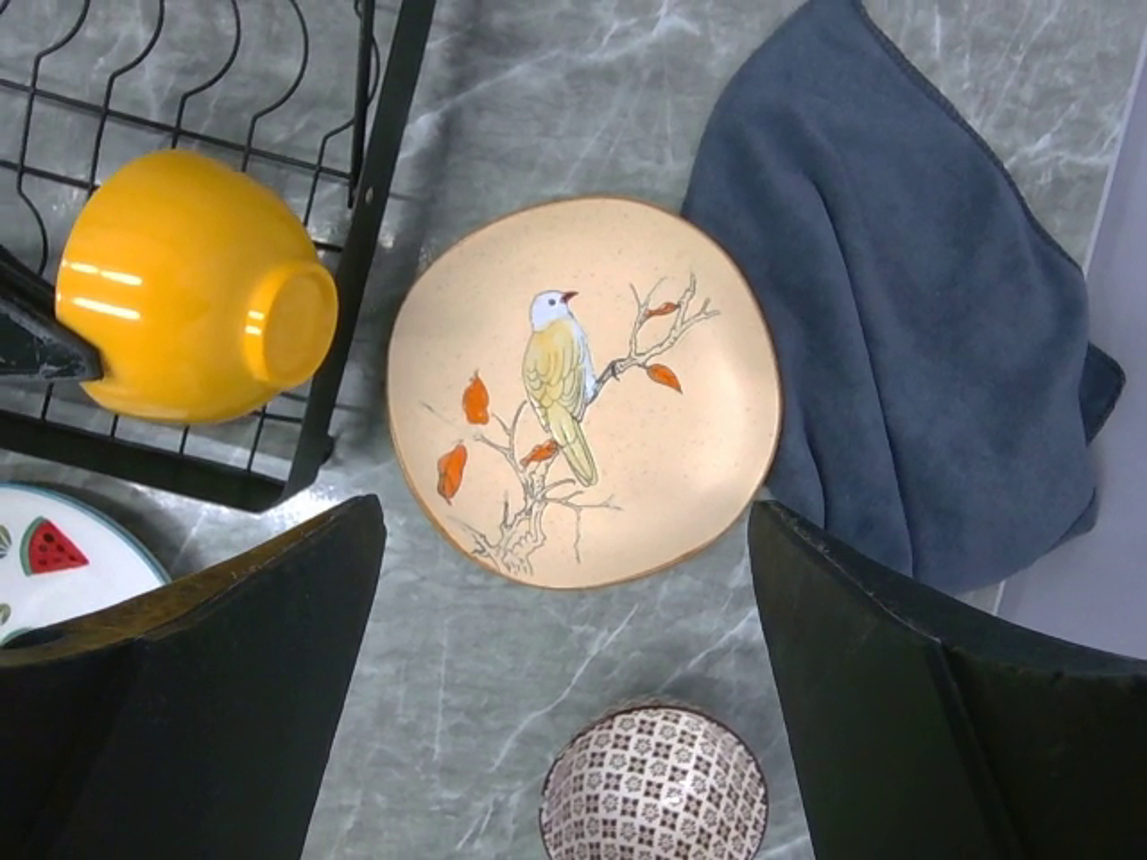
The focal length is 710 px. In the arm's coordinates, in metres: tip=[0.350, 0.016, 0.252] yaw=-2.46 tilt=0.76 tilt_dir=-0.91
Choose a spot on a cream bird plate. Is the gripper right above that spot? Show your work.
Cream bird plate: at (583, 386)
Spot straight below the gripper: (573, 412)
Gap right in the image ≈ 0.006 m
Gap up in the image ≈ 0.015 m
Image right, in the arm's axes = (cos(yaw), sin(yaw)) = (cos(-2.46), sin(-2.46)) = (-0.777, -0.630)
Image up, in the arm's axes = (-sin(yaw), cos(yaw)) = (0.630, -0.777)
Move = gap right · image right + gap up · image up = 0.006 · (-0.777, -0.630) + 0.015 · (0.630, -0.777) = (0.005, -0.015) m
Target = tip + move = (0.350, 0.016) + (0.005, -0.015) = (0.355, 0.001) m
Distance to move = √(0.005² + (-0.015)²) = 0.016 m
Lined up (within 0.02 m)? 0.016 < 0.02, so yes
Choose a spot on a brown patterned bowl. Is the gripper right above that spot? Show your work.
Brown patterned bowl: at (655, 783)
Spot straight below the gripper: (573, 412)
Gap right in the image ≈ 0.042 m
Gap up in the image ≈ -0.188 m
Image right, in the arm's axes = (cos(yaw), sin(yaw)) = (cos(-2.46), sin(-2.46)) = (-0.777, -0.630)
Image up, in the arm's axes = (-sin(yaw), cos(yaw)) = (0.630, -0.777)
Move = gap right · image right + gap up · image up = 0.042 · (-0.777, -0.630) + (-0.188) · (0.630, -0.777) = (-0.151, 0.120) m
Target = tip + move = (0.350, 0.016) + (-0.151, 0.120) = (0.199, 0.136) m
Distance to move = √((-0.151)² + 0.120²) = 0.193 m
Lined up (within 0.02 m)? 0.193 ≥ 0.02, so no
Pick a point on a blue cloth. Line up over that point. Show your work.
Blue cloth: at (950, 393)
Spot straight below the gripper: (573, 412)
Gap right in the image ≈ 0.205 m
Gap up in the image ≈ 0.010 m
Image right, in the arm's axes = (cos(yaw), sin(yaw)) = (cos(-2.46), sin(-2.46)) = (-0.777, -0.630)
Image up, in the arm's axes = (-sin(yaw), cos(yaw)) = (0.630, -0.777)
Move = gap right · image right + gap up · image up = 0.205 · (-0.777, -0.630) + 0.010 · (0.630, -0.777) = (-0.153, -0.137) m
Target = tip + move = (0.350, 0.016) + (-0.153, -0.137) = (0.197, -0.121) m
Distance to move = √((-0.153)² + (-0.137)²) = 0.205 m
Already lined up (within 0.02 m)? 0.205 ≥ 0.02, so no
